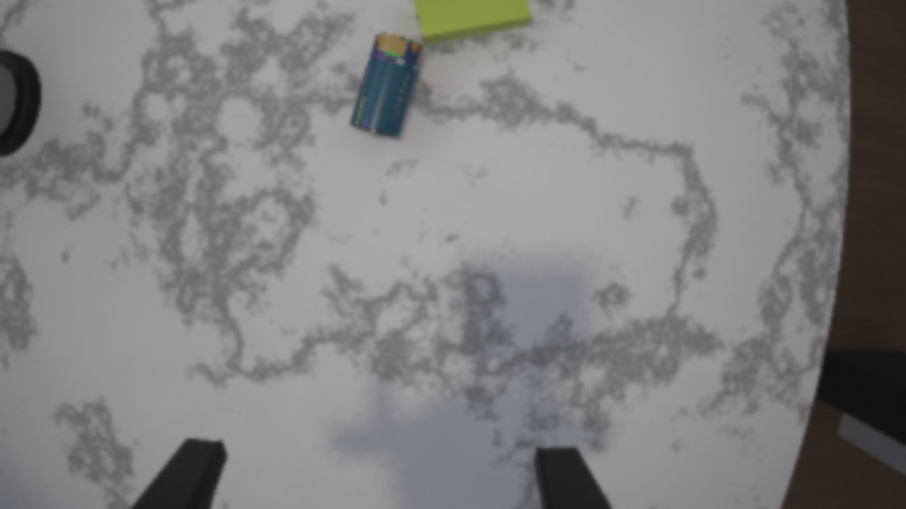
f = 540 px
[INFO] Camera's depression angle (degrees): 84
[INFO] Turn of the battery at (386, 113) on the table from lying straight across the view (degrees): 74
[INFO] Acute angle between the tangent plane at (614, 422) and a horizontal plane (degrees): 0
